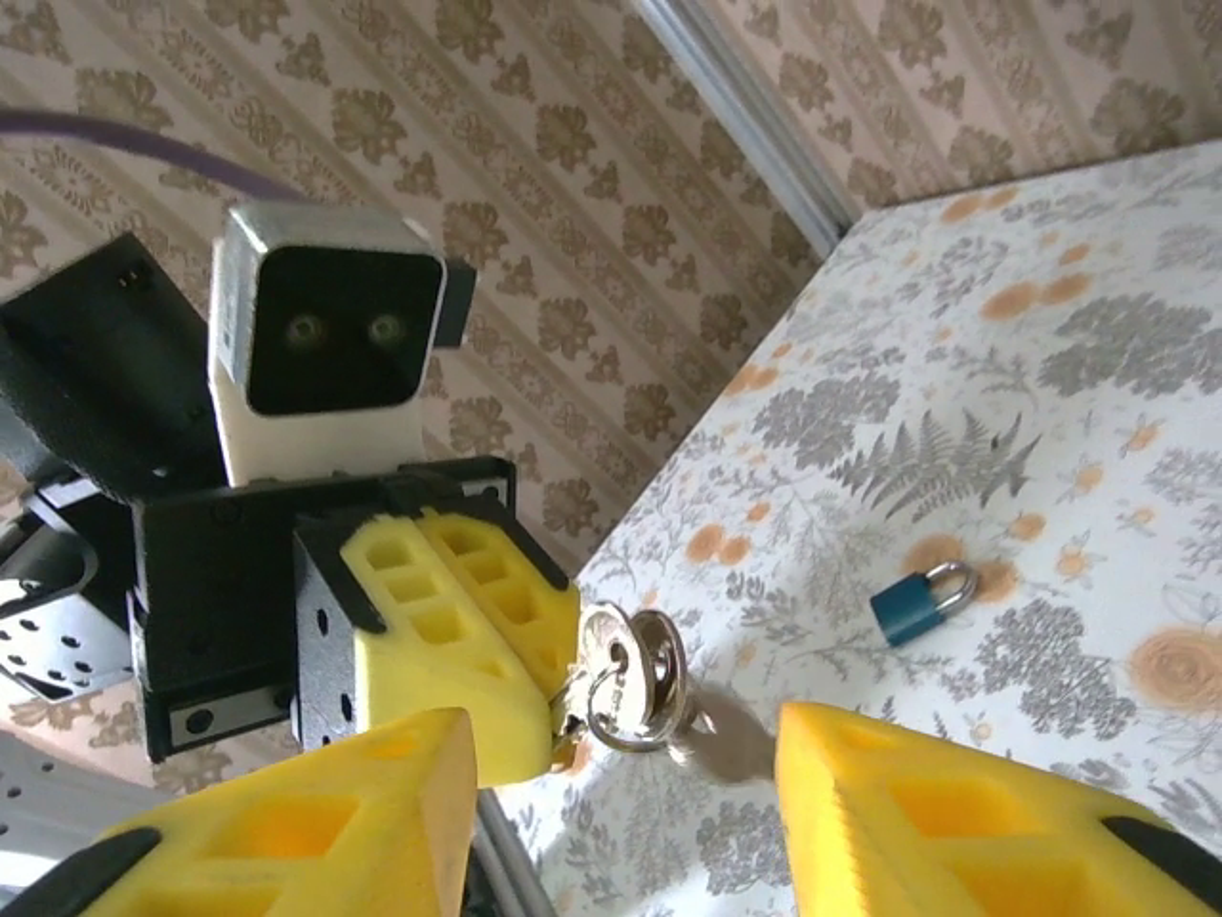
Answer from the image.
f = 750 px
Query: If the robot turns its camera a little to the right, does the blue padlock move toward the middle of the view?
Result: yes
Query: Which half of the photo, left or right, would you crop off to keep the blue padlock?
Result: left
